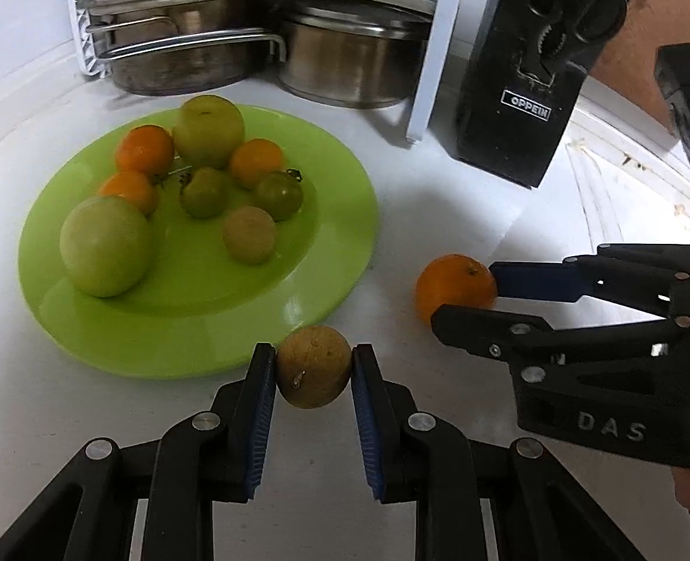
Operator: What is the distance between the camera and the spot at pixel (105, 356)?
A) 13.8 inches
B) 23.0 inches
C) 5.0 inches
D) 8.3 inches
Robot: C) 5.0 inches
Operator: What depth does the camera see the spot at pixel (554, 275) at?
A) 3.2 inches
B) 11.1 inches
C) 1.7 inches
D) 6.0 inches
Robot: D) 6.0 inches
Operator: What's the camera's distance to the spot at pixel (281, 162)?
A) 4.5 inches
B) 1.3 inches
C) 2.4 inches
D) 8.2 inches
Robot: D) 8.2 inches
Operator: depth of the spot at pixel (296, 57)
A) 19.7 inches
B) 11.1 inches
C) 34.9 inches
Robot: B) 11.1 inches
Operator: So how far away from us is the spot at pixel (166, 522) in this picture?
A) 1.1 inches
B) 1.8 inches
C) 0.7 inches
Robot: B) 1.8 inches
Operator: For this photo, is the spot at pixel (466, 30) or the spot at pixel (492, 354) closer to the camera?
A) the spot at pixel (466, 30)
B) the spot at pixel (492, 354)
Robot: B) the spot at pixel (492, 354)
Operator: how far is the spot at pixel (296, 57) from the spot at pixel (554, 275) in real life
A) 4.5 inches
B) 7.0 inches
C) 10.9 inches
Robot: C) 10.9 inches
